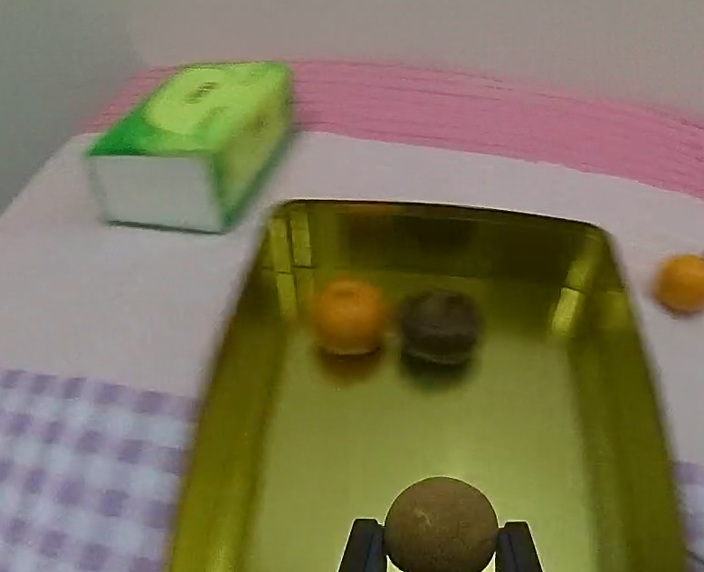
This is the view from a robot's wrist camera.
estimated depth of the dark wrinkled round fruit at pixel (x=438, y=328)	28.6 centimeters
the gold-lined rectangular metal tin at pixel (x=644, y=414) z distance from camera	22.7 centimeters
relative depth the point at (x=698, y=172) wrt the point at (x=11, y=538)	21.3 centimeters
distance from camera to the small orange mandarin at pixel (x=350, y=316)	29.2 centimeters
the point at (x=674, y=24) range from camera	43.7 centimeters
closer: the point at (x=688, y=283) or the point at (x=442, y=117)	the point at (x=688, y=283)
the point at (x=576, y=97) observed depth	54.3 centimeters
